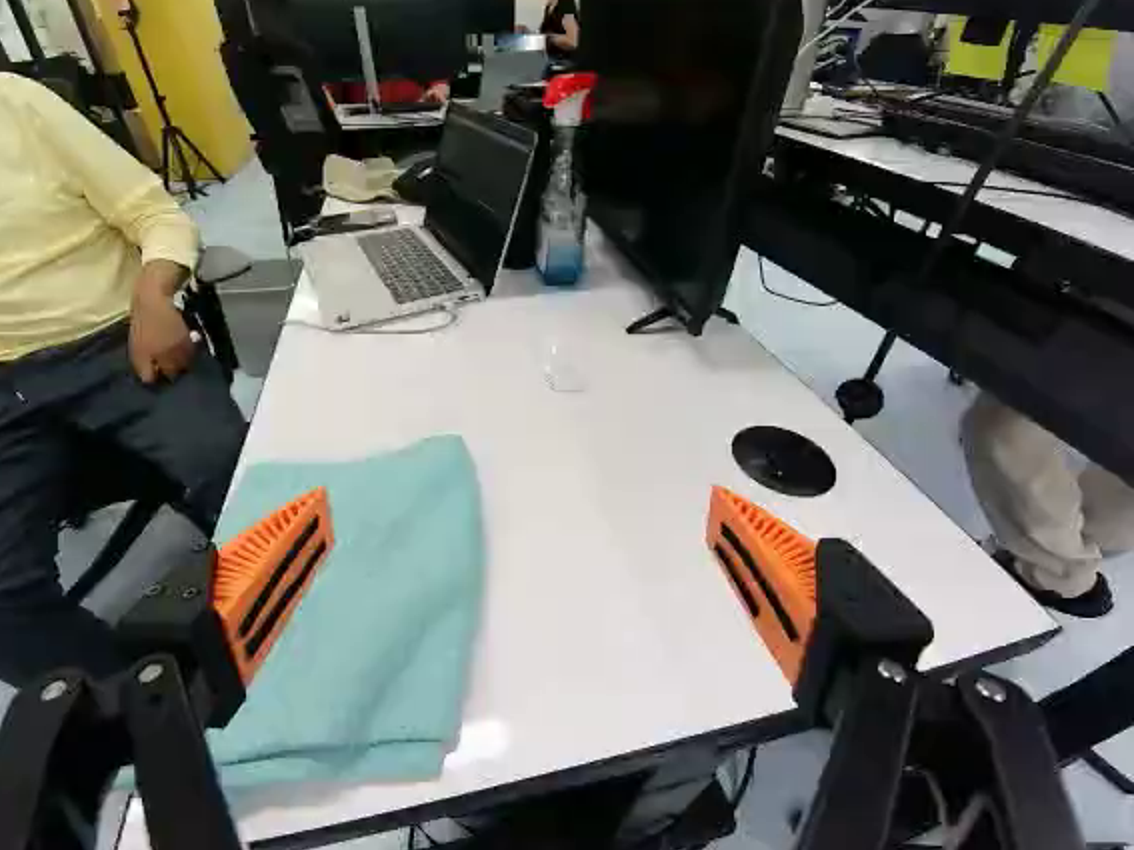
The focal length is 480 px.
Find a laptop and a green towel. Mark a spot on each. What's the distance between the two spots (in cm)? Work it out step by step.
Laptop: pixel (413, 269), depth ≈ 74.5 cm
Green towel: pixel (383, 645), depth ≈ 30.4 cm
Gap across the image ≈ 36.4 cm
Depth gap = 74.5 − 30.4 = 44.1 cm
Total distance = √(gap across the image² + depth gap²) = √(36.4² + 44.1²) = 57.2 cm
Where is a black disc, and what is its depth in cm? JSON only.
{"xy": [787, 461], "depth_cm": 44.2}
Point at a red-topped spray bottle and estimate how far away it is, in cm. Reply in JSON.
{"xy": [567, 187], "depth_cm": 66.3}
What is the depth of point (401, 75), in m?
1.970
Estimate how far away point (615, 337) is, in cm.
62.1
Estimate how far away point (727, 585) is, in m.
0.349
